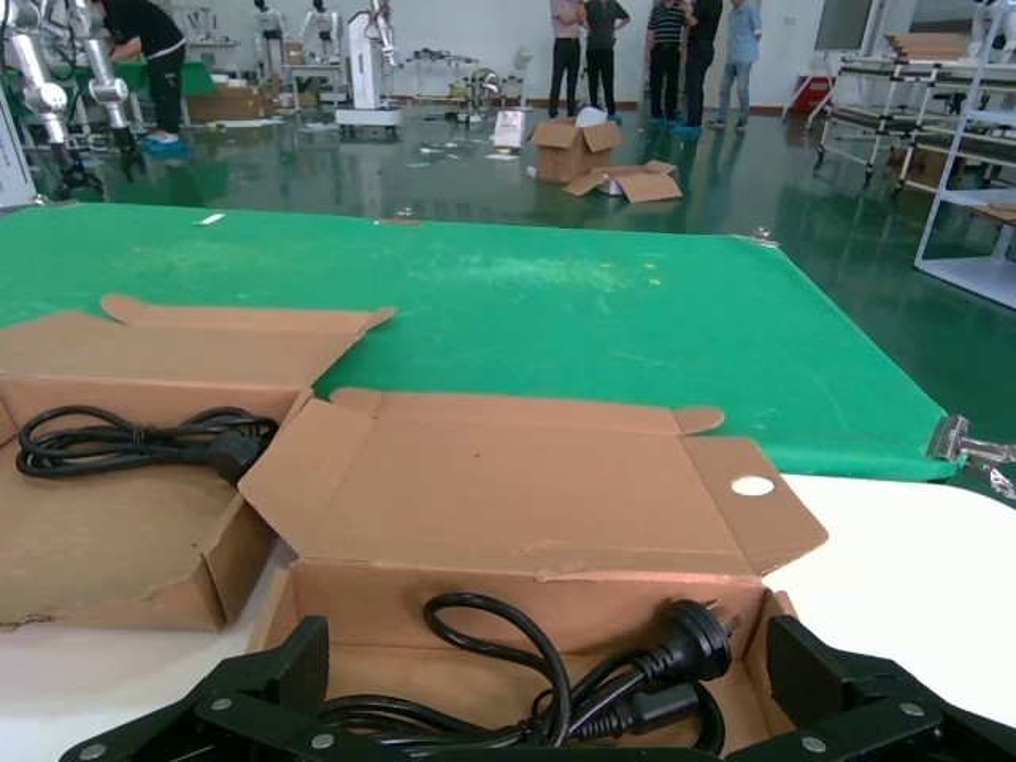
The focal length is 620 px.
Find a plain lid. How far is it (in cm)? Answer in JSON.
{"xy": [545, 488], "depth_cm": 38.4}
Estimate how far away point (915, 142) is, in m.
3.268
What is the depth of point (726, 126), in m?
5.457
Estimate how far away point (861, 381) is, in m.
0.559
